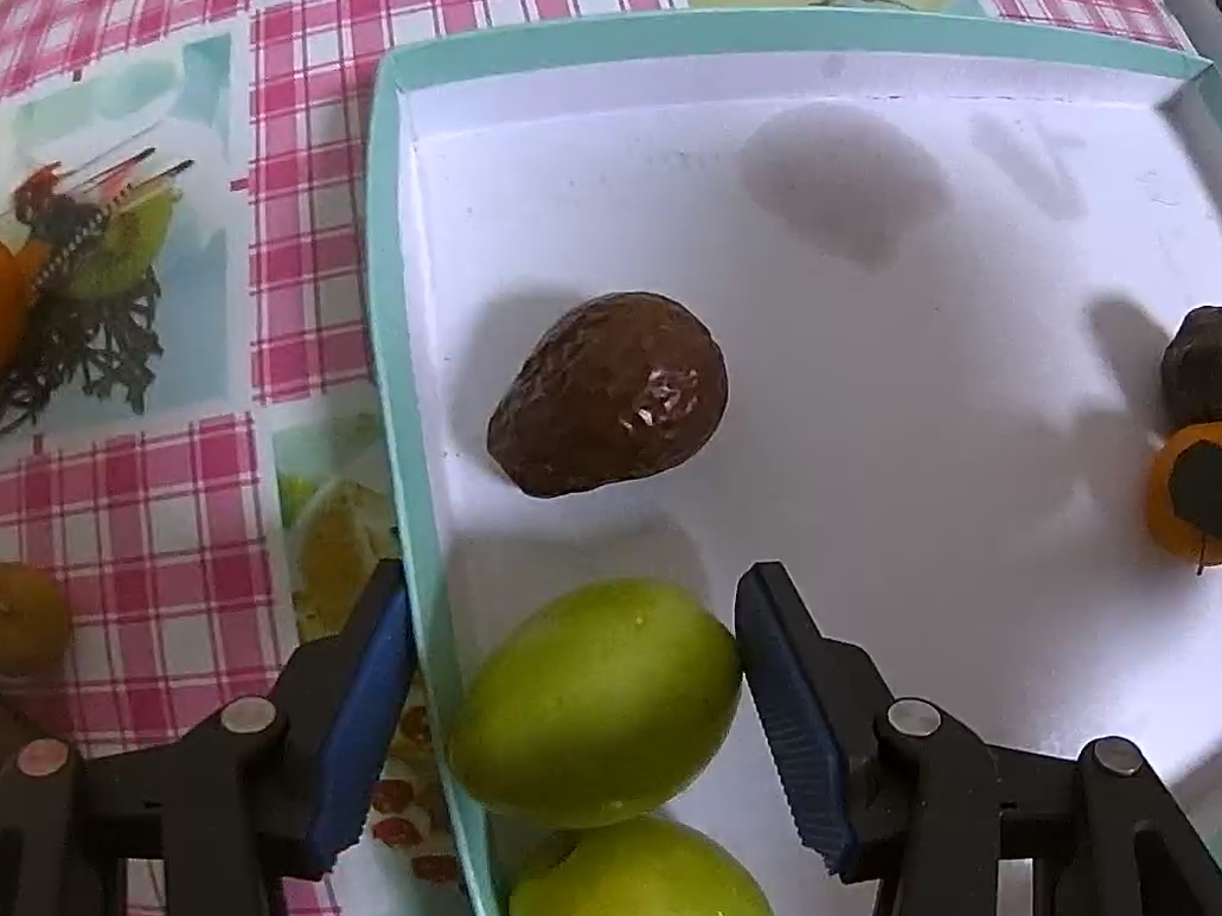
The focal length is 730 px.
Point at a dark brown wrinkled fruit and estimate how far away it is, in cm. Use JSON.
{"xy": [621, 391], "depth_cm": 12.0}
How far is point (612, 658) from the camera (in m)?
0.097
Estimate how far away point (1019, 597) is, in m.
0.137
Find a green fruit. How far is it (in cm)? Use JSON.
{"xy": [602, 708], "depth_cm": 9.3}
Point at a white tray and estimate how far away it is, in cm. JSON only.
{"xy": [938, 237], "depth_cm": 16.7}
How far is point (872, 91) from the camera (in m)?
0.180
